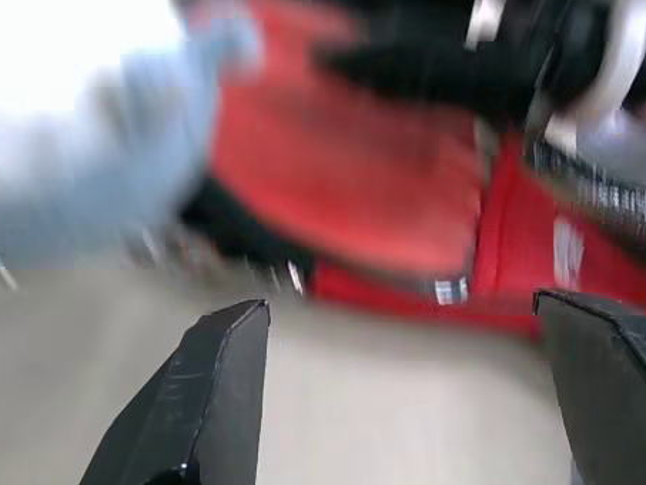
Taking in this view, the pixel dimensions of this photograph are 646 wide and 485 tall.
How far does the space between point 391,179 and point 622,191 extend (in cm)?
11.8

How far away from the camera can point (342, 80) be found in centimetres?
20.9

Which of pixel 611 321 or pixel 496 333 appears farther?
pixel 496 333

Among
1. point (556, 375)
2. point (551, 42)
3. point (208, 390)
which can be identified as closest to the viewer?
point (208, 390)

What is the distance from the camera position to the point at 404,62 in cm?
19.2

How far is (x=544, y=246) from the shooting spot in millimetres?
236

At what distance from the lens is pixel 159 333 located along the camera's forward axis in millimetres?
174

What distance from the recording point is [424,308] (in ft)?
0.690

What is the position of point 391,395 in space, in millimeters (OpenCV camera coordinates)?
(25, 55, 199)

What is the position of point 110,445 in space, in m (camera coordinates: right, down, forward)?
(-0.024, 0.023, 0.064)

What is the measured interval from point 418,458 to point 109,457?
148mm

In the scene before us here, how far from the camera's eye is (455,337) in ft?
0.743

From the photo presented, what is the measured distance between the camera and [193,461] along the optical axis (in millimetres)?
61

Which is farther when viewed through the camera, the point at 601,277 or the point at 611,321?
the point at 601,277

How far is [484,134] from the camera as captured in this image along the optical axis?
0.264 m

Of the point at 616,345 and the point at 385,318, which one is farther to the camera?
the point at 385,318

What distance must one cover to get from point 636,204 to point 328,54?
165 mm

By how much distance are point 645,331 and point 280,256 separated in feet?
0.443

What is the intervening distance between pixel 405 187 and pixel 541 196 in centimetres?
6.9

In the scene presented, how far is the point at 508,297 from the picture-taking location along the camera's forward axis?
213mm

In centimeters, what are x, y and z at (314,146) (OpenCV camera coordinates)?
(-0.3, -3.9, 22.8)

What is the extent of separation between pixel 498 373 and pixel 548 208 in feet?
0.259

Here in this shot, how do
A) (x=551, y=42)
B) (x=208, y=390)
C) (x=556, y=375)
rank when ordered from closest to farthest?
(x=208, y=390)
(x=556, y=375)
(x=551, y=42)
